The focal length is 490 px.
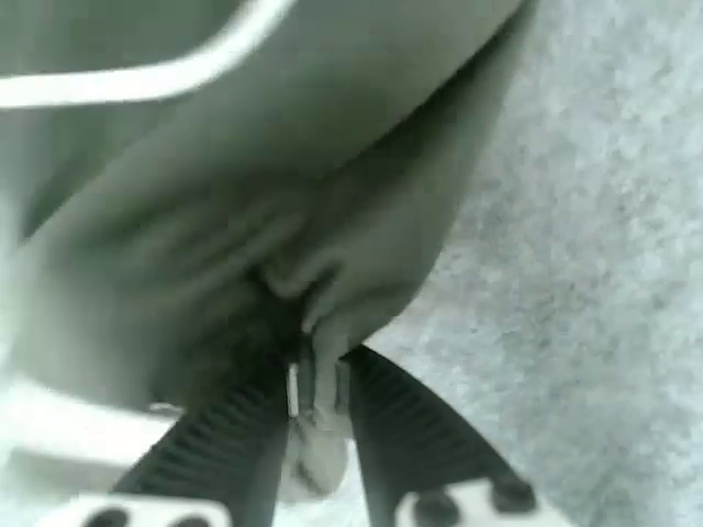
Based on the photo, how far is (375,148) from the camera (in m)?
0.125

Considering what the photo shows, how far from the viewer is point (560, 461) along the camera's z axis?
0.183 m

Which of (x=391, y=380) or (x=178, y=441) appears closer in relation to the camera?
(x=178, y=441)

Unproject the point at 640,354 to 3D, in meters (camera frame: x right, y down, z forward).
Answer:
(0.095, 0.029, 0.162)

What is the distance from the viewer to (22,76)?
4.50 inches

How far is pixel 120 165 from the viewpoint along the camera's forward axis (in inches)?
4.76

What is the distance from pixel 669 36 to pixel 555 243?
0.188ft

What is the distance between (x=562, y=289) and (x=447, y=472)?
0.286 ft

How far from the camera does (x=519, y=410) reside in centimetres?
17.2

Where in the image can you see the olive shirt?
(276, 187)

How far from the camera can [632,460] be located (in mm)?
182

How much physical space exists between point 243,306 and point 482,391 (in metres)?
0.086

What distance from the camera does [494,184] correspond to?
13.5 centimetres

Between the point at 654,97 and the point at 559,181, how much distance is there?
0.097ft

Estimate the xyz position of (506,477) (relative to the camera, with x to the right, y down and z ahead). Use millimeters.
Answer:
(26, 34, 81)

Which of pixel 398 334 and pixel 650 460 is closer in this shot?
pixel 398 334

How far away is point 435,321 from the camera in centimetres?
15.5
